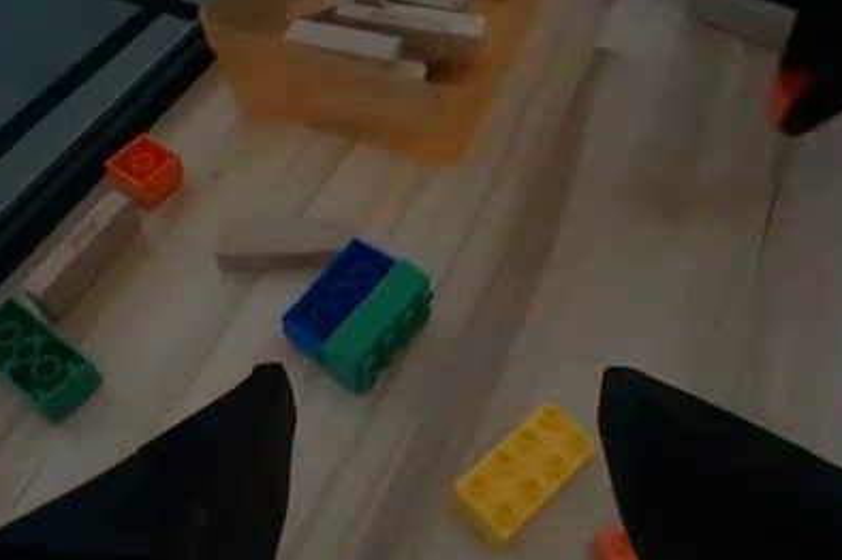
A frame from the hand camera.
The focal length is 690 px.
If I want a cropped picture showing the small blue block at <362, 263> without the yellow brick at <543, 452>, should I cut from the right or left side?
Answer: right
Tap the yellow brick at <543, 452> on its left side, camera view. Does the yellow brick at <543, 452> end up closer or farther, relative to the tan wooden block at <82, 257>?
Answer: farther
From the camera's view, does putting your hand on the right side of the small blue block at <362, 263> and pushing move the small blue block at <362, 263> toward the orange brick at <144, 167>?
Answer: yes
